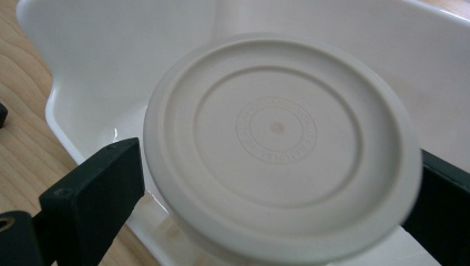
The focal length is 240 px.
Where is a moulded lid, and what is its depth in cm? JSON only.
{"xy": [283, 154], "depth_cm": 7.2}
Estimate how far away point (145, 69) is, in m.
0.16
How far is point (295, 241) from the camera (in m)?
0.05
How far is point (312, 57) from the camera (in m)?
0.09
